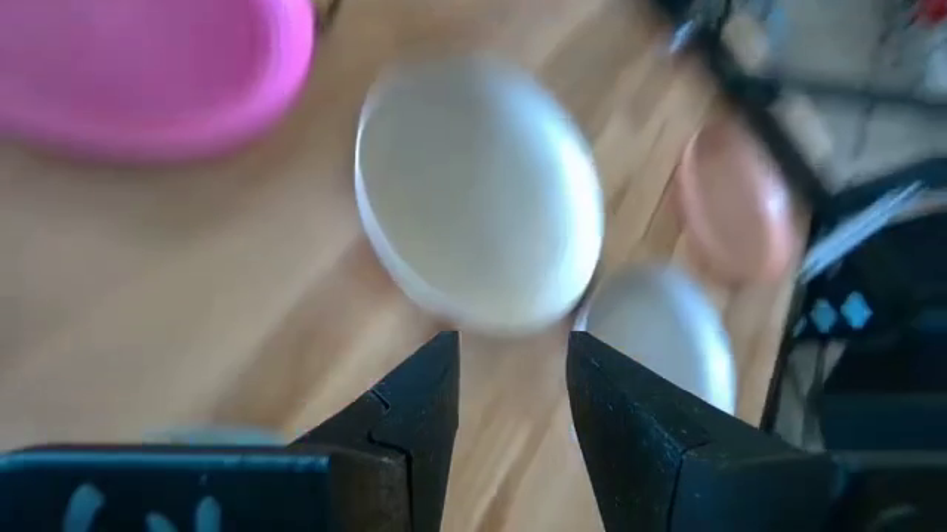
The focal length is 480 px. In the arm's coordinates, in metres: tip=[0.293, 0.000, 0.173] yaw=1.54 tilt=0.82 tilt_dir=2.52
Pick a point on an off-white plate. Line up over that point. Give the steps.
Off-white plate: at (478, 192)
Going straight down, the gripper lands at: (319, 393)
Error right in the image ≈ 0.102 m
Error up in the image ≈ 0.147 m
Image right, in the arm's axes = (cos(yaw), sin(yaw)) = (cos(1.54), sin(1.54)) = (0.031, 1.000)
Image up, in the arm's axes = (-sin(yaw), cos(yaw)) = (-1.000, 0.031)
Move = error right × image right + error up × image up = 0.102 × (0.031, 1.000) + 0.147 × (-1.000, 0.031) = (-0.144, 0.107) m
Target = tip + move = (0.293, 0.000) + (-0.144, 0.107) = (0.149, 0.107) m
Distance to move = √((-0.144)² + 0.107²) = 0.179 m
Lined up to begin with (within 0.02 m)? 0.179 ≥ 0.02, so no
